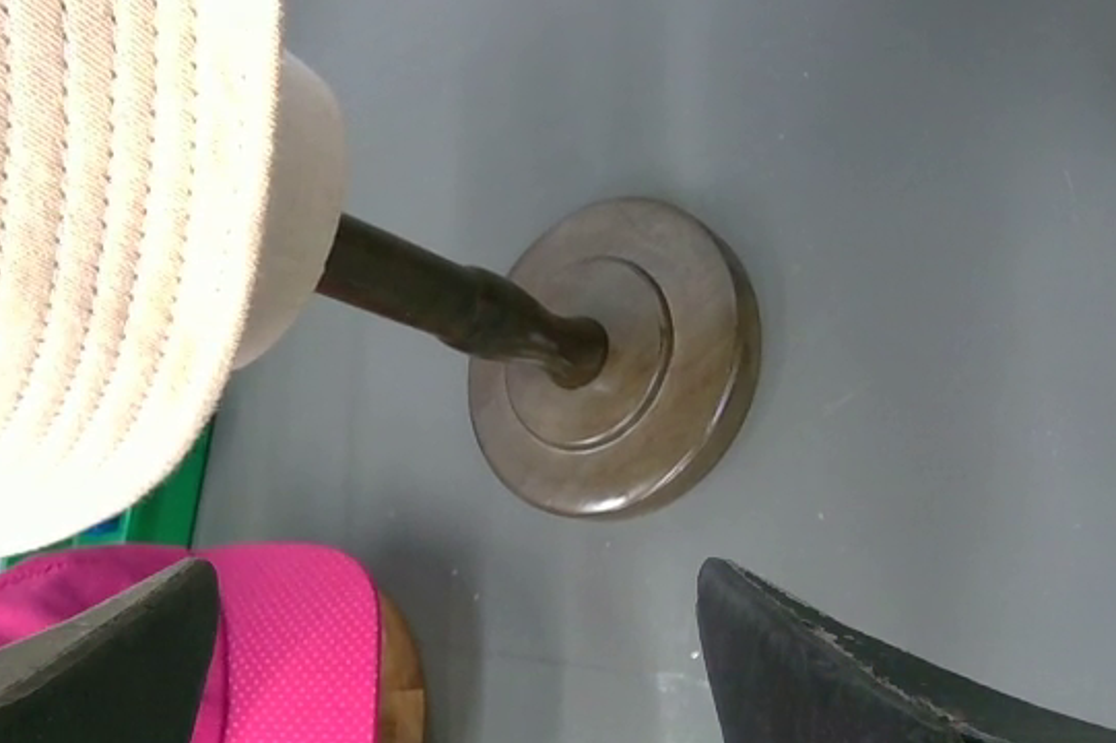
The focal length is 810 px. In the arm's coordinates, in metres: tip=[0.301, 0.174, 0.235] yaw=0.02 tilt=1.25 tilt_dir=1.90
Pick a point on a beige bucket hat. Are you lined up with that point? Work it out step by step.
Beige bucket hat: at (79, 159)
Going straight down, the gripper lands at: (854, 628)
Error right in the image ≈ -0.013 m
Error up in the image ≈ 0.058 m
Image right, in the arm's axes = (cos(yaw), sin(yaw)) = (cos(0.02), sin(0.02)) = (1.000, 0.020)
Image up, in the arm's axes = (-sin(yaw), cos(yaw)) = (-0.020, 1.000)
Move = error right * image right + error up * image up = -0.013 * (1.000, 0.020) + 0.058 * (-0.020, 1.000) = (-0.014, 0.058) m
New position = tip + move = (0.301, 0.174) + (-0.014, 0.058) = (0.287, 0.232) m
Length of the move = sqrt((-0.014)^2 + 0.058^2) = 0.060 m
Lined up (within 0.02 m)? 0.060 >= 0.02, so no
